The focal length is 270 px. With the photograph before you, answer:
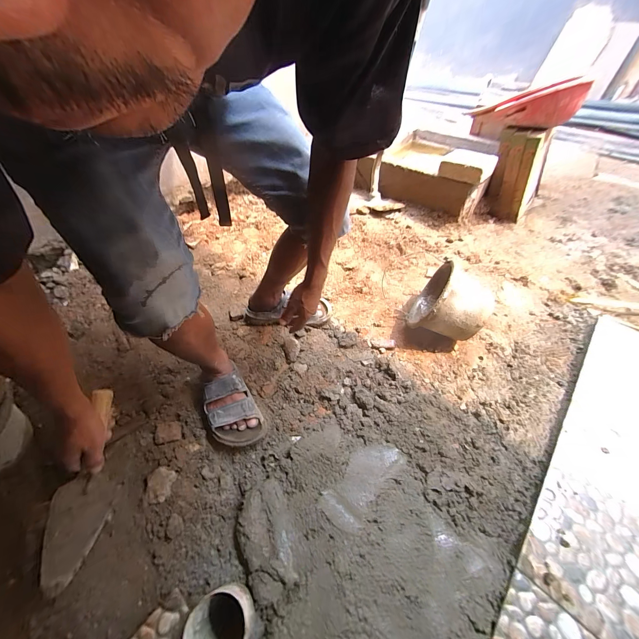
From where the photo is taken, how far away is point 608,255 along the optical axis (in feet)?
3.98

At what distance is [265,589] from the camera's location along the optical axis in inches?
17.92

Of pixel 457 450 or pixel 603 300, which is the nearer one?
pixel 457 450

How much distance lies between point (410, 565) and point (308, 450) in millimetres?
259

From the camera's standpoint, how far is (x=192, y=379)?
718mm

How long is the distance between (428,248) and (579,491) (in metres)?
0.90

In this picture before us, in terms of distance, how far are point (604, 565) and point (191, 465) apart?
2.585 feet

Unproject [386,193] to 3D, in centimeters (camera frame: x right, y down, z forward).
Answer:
(35.4, -66.6, 144.2)

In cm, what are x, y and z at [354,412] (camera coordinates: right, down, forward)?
(8.4, 22.5, 65.8)

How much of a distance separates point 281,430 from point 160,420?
0.915ft

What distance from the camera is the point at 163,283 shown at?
0.32 m

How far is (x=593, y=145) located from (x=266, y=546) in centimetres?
281.7

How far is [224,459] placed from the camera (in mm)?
602

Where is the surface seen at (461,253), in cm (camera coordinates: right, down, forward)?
(61.5, -28.5, 118.0)

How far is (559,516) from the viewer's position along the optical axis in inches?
20.53

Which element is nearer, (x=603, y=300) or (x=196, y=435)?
(x=196, y=435)

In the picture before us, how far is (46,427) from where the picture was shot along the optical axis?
0.64m

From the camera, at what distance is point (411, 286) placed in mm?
950

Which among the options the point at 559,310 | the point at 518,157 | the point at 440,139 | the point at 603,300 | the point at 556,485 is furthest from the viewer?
the point at 440,139

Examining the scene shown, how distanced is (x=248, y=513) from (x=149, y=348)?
0.52m

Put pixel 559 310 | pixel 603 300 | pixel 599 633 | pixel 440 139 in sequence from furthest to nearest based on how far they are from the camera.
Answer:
pixel 440 139 > pixel 603 300 > pixel 559 310 > pixel 599 633

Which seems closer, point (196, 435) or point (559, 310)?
point (196, 435)

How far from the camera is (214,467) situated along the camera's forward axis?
591 millimetres
